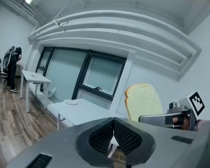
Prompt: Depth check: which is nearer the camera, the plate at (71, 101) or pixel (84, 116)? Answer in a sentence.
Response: In this photo, of the plate at (71, 101) and pixel (84, 116), the one closer to the camera is pixel (84, 116).

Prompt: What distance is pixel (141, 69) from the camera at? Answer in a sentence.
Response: Pixel (141, 69) has a depth from the camera of 36.6 inches.

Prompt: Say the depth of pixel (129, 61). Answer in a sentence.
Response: In camera coordinates, pixel (129, 61) has a depth of 37.7 inches.

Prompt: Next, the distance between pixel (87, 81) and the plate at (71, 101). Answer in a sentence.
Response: A string stretched from pixel (87, 81) to the plate at (71, 101) would measure 29.8 inches.

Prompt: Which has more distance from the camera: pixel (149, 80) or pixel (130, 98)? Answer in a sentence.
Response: Depth comparison of pixel (130, 98) and pixel (149, 80): the farther is pixel (149, 80).

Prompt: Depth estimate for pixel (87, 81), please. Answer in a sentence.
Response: In this image, the depth of pixel (87, 81) is roughly 59.5 inches.

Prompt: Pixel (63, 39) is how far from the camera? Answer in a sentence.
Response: Pixel (63, 39) appears at a camera distance of 56.6 inches.

